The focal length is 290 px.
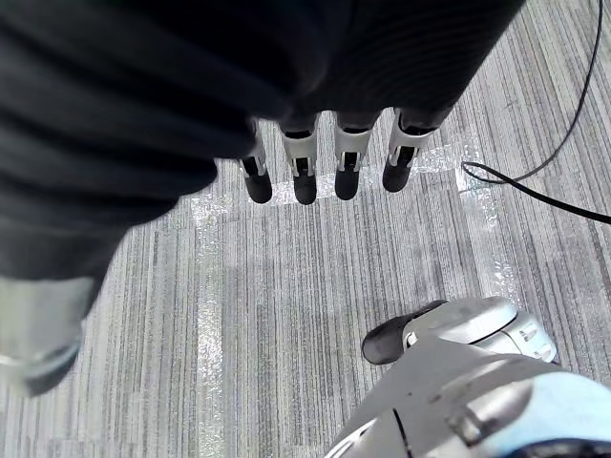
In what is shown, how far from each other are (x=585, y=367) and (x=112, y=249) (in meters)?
0.722

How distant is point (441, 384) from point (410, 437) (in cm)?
4.0

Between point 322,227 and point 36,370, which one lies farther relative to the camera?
point 322,227

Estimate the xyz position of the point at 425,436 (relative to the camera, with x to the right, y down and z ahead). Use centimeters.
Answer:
(5.4, 8.3, 12.1)

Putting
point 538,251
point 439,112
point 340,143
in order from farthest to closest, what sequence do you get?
point 538,251 > point 340,143 > point 439,112

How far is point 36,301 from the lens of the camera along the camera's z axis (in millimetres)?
92

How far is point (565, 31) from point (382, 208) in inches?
22.80

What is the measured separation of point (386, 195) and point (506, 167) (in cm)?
24.4

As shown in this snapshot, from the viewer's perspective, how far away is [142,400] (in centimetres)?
64.2

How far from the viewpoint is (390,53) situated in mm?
67

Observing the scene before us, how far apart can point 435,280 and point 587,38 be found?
0.642m

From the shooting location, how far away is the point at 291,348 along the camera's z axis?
597mm

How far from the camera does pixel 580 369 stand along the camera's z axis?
49.0cm

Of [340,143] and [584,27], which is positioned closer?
[340,143]

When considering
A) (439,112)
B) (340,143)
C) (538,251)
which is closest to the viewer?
(439,112)

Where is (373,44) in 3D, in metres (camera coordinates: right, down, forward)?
(0.017, -0.043, 0.064)

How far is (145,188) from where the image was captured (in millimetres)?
68

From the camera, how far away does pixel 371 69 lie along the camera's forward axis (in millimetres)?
71

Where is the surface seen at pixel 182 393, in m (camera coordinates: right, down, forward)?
(-0.252, 0.335, 0.624)

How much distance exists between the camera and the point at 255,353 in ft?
2.006

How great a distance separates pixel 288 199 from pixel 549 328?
55.8 cm

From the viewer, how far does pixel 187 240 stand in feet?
2.287

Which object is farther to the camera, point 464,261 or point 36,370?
point 464,261
